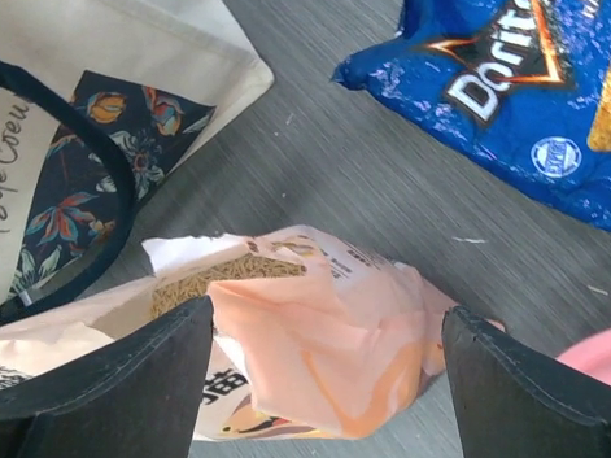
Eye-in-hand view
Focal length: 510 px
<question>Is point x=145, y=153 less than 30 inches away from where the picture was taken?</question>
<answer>Yep.</answer>
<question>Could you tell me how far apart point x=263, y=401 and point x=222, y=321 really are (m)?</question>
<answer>0.032 metres.</answer>
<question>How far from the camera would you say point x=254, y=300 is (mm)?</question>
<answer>194 millimetres.</answer>
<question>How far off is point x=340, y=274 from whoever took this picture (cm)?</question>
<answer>23.3 centimetres.</answer>
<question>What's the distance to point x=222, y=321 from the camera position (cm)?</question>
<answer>18.3 centimetres.</answer>
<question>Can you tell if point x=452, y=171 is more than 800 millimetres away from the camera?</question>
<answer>Nope.</answer>
